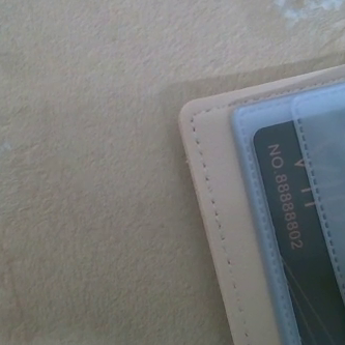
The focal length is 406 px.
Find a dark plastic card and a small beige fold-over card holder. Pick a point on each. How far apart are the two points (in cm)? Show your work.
Dark plastic card: pixel (315, 281), depth ~ 10.2 cm
Small beige fold-over card holder: pixel (213, 234), depth ~ 10.5 cm
Difference across the image ~ 2.8 cm
Depth difference = 10.5 - 10.2 = 0.3 cm
Distance = sqrt(difference across the image**2 + depth difference**2) = sqrt(2.8**2 + 0.3**2) = 2.8 cm
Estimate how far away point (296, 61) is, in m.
0.106
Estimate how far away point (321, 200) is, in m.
0.103
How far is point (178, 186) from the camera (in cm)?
10.6
